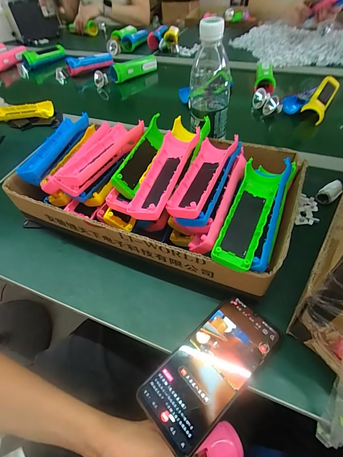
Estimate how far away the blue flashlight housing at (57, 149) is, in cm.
41.2
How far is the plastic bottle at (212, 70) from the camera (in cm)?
38.3
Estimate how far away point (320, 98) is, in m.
0.565
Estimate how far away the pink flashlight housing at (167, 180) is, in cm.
31.9
